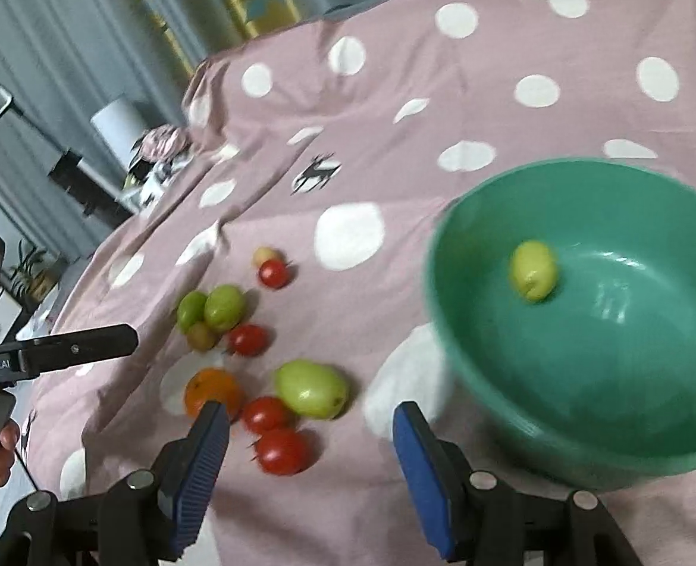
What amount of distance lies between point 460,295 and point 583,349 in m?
0.090

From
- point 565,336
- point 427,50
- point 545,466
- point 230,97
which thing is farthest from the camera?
point 230,97

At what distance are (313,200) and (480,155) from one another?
20.5 cm

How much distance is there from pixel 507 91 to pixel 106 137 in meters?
1.273

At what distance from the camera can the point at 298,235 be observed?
363 millimetres

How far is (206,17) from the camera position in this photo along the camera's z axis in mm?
845

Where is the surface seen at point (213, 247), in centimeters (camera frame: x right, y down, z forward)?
(-15.3, -4.2, 40.0)

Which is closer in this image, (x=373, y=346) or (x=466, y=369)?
(x=466, y=369)

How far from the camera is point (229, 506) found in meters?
0.173

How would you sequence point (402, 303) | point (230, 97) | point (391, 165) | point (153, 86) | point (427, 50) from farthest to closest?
point (153, 86)
point (230, 97)
point (427, 50)
point (391, 165)
point (402, 303)

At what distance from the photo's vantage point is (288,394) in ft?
0.716

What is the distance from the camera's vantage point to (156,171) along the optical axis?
2.544 feet

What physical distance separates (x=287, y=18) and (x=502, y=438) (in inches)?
45.92

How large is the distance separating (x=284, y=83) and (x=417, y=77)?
9.84 inches

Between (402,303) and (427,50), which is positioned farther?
(427,50)

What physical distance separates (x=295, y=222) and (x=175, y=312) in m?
0.153

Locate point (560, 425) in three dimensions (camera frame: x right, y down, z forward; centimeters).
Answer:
(12.0, 7.5, 16.7)

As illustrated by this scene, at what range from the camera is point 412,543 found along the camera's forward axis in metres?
0.121

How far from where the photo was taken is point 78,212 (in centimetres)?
161.5

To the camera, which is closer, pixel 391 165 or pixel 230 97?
pixel 391 165

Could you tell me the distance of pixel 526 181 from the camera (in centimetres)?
22.0

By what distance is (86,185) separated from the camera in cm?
118.5

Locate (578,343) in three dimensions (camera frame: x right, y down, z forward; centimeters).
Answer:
(14.8, 3.4, 19.7)
